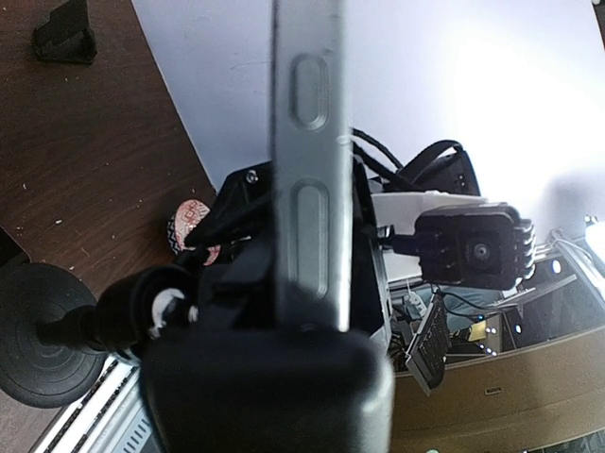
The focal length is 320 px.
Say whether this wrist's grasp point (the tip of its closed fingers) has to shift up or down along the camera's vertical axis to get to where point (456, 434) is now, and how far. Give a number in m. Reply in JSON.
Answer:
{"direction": "down", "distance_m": 1.539}

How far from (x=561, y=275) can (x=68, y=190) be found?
0.878 meters

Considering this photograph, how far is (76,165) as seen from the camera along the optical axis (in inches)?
14.57

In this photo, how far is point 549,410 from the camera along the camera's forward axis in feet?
5.706

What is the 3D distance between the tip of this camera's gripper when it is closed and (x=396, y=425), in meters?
2.829

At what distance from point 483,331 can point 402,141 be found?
167.74 inches

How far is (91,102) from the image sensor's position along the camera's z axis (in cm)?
40.3

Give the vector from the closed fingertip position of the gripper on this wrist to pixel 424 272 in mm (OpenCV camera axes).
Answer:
(51, -36, 47)

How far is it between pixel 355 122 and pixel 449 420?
254.8 centimetres

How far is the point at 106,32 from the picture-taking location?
17.15 inches

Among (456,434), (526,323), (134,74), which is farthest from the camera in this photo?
(526,323)

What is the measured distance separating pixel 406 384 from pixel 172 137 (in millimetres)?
2805

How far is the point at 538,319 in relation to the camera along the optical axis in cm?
337.0

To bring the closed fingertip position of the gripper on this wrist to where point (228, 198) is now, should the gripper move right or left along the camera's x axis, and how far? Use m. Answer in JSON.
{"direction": "left", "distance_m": 0.037}

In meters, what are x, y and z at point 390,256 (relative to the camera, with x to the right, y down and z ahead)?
(0.045, 0.012, 0.175)

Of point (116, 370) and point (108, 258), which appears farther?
point (108, 258)

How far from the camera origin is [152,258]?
1.579 ft

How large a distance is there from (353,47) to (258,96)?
0.740 feet

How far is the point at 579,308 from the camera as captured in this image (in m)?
2.871

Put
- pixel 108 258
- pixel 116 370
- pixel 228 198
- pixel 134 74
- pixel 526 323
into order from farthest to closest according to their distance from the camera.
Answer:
pixel 526 323 → pixel 134 74 → pixel 108 258 → pixel 116 370 → pixel 228 198

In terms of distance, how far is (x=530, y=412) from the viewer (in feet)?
5.989

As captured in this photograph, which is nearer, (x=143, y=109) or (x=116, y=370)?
(x=116, y=370)

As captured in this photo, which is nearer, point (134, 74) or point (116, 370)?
point (116, 370)

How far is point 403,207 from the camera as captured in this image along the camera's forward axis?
0.168 meters

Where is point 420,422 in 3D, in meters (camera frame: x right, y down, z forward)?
(0.916, 1.571, 2.255)

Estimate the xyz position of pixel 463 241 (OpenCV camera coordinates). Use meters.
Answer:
(0.065, 0.002, 0.125)

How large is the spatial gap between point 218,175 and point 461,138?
1.835ft
